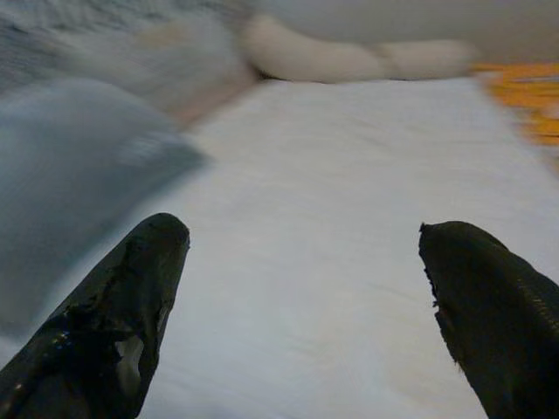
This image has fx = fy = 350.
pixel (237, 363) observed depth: 33 cm.
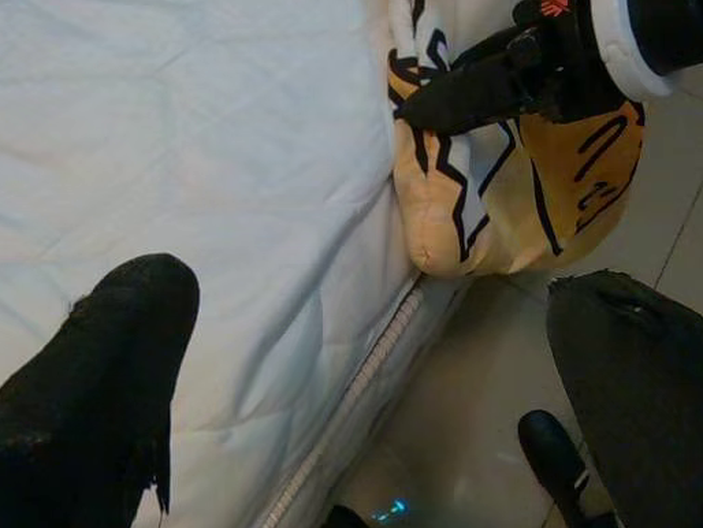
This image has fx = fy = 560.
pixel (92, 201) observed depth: 27 cm.
